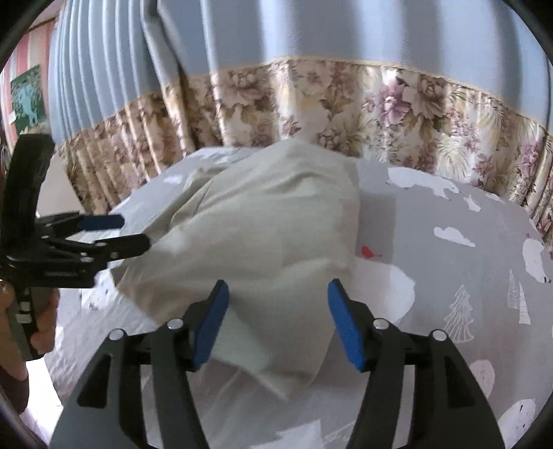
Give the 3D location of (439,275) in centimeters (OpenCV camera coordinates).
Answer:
(20.1, 5.9, 20.2)

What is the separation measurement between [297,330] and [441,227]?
0.29m

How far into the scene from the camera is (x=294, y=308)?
137 millimetres

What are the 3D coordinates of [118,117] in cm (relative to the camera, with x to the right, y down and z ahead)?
(-75.4, -52.3, 70.1)

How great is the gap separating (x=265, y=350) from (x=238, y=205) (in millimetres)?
137

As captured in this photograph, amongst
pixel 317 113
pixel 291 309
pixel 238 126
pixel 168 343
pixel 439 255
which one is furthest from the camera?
pixel 238 126

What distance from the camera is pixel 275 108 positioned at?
0.56m

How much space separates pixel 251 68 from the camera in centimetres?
48.7

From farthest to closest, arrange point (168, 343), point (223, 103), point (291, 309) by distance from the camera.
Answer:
point (223, 103)
point (291, 309)
point (168, 343)

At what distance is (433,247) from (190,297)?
0.30 meters

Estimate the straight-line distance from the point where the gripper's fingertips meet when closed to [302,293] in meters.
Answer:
0.03

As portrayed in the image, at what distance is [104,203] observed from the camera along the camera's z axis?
44.46 inches

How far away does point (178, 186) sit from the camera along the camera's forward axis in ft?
1.48

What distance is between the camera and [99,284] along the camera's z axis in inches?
9.65

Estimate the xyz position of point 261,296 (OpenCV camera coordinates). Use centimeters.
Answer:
(-1.1, 4.9, 14.4)

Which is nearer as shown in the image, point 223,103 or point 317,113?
point 317,113

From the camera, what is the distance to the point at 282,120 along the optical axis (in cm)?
50.2

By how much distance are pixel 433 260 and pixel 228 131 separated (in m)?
0.61

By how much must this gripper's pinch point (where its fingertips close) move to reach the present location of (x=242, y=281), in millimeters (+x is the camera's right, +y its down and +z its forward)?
(-27, 4, 24)

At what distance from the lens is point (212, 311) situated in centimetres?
8.7

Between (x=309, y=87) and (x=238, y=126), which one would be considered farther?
(x=238, y=126)

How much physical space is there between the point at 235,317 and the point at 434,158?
614mm

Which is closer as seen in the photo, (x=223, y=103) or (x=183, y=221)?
(x=183, y=221)

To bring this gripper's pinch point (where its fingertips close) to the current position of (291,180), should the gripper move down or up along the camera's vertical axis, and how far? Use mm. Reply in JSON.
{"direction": "up", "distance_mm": 86}

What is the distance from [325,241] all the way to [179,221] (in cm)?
16.4

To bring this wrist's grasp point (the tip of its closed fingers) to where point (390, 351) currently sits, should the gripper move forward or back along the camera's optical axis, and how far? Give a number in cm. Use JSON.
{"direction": "back", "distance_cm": 7.3}

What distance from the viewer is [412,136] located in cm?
41.5
